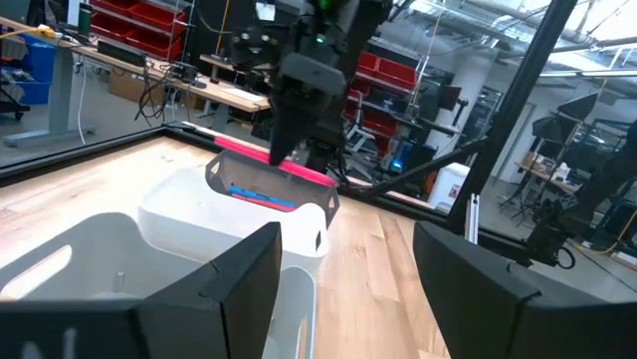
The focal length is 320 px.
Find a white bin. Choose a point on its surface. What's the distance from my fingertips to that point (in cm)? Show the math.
Where the fingertips would meet: pixel (351, 239), depth: about 11.0 cm
White bin: pixel (189, 204), depth: about 39.5 cm
Forward = object depth - fingertip depth = 39.5 - 11.0 = 28.5 cm
Right of the fingertips: about -17.2 cm
Down from the fingertips: about 0.8 cm
Total distance = sqrt(forward^2 + right^2 + down^2) = sqrt(28.5^2 + (-17.2)^2 + 0.8^2) = 33.3 cm
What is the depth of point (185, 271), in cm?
28.1
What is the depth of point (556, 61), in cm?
455.8
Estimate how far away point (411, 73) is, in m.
4.613
